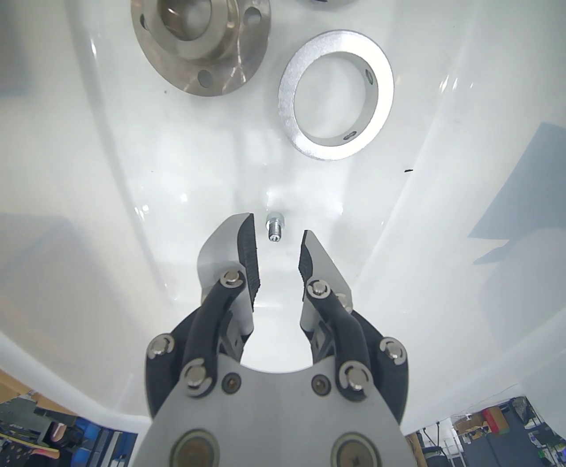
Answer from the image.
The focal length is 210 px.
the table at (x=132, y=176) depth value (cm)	12.8
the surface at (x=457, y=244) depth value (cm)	15.8
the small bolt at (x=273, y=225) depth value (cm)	13.7
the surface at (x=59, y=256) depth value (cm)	14.0
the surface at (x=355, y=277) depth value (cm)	18.1
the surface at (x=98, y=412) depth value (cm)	12.0
